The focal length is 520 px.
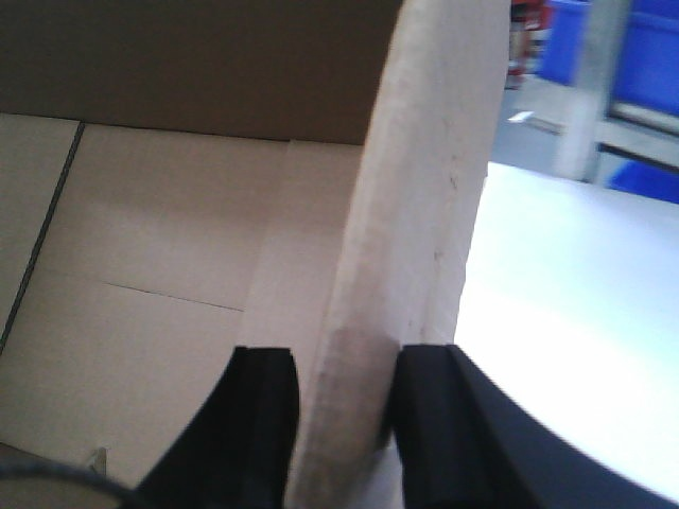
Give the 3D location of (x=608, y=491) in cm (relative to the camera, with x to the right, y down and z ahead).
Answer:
(3.2, 3.1, 6.3)

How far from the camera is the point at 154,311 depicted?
1.244ft

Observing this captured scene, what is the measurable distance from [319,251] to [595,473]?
29.2cm

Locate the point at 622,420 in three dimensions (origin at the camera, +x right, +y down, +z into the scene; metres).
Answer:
(0.293, 0.190, 0.539)

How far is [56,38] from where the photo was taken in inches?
12.12

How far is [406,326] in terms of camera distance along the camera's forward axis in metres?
0.120

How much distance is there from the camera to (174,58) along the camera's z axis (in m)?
0.310

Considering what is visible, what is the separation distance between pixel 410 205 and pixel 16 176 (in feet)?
1.430

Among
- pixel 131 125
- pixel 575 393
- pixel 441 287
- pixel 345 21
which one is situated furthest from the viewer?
pixel 575 393

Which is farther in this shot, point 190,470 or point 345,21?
point 345,21

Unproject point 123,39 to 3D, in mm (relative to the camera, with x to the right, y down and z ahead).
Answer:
(-123, -113, 301)

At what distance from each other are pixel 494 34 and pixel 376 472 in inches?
6.29

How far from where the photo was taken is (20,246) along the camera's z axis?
1.386 ft

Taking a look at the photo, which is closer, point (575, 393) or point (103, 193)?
point (103, 193)

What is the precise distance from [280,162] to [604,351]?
45.5cm

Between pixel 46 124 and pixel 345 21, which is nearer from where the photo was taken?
pixel 345 21

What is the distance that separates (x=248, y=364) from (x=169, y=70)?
0.273 m

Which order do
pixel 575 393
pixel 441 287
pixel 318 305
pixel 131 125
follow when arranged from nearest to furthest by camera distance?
pixel 441 287
pixel 318 305
pixel 131 125
pixel 575 393

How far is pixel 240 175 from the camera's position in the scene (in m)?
0.389

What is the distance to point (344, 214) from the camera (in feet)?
1.168

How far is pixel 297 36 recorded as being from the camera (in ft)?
0.860

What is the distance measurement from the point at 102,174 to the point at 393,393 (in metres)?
0.387

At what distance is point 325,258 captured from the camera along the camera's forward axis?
35.2 cm
